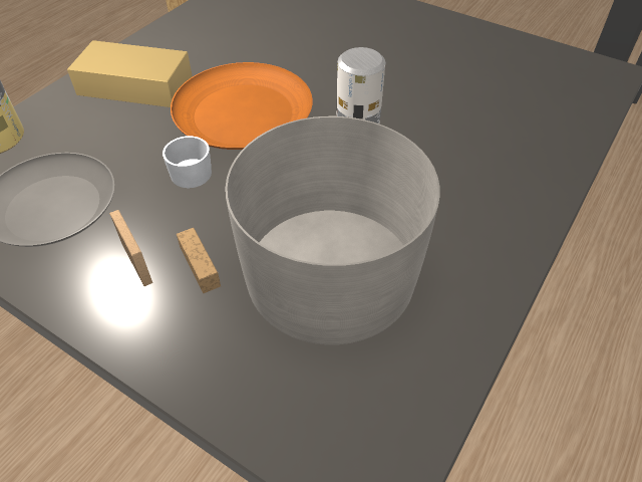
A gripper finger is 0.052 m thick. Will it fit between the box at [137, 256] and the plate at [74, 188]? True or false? False
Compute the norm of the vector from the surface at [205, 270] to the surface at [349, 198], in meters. 0.182 m
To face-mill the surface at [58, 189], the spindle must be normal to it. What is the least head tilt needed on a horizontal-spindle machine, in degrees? 90°
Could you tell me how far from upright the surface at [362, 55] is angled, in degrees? 90°
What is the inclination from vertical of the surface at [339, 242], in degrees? 90°
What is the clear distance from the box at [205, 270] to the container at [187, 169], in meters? 0.085 m
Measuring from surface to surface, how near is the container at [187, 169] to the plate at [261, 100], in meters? 0.007 m
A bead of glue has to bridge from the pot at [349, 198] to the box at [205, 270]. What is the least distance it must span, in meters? 0.025 m
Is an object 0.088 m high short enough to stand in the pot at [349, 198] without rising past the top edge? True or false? True
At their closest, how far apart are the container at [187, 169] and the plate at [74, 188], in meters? 0.062 m
